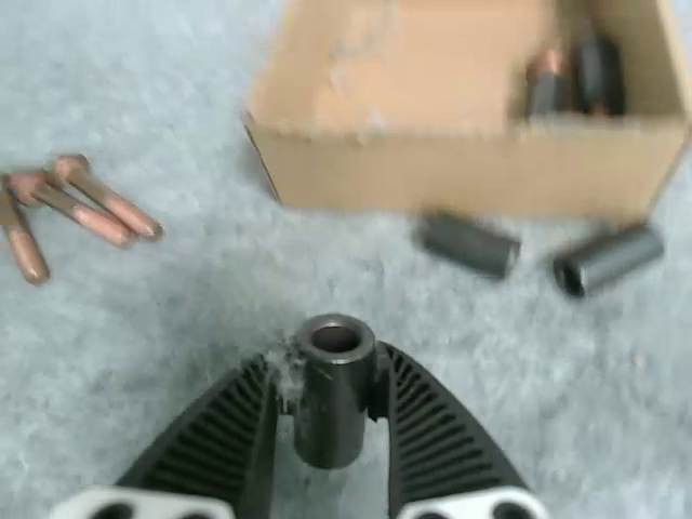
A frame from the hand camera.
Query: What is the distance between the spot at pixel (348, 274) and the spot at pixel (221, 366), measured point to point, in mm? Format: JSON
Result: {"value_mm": 61}
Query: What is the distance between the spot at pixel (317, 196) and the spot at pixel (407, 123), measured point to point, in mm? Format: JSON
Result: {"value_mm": 65}
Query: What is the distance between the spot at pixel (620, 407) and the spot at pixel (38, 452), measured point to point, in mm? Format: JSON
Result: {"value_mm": 204}
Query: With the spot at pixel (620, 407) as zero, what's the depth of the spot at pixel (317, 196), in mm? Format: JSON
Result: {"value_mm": 53}
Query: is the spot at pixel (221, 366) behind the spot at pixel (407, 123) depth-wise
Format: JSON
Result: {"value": false}
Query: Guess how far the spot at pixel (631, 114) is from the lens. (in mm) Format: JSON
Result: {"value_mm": 202}
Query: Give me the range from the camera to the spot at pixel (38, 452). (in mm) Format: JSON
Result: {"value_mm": 178}
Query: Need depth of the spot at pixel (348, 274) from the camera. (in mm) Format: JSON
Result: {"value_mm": 201}
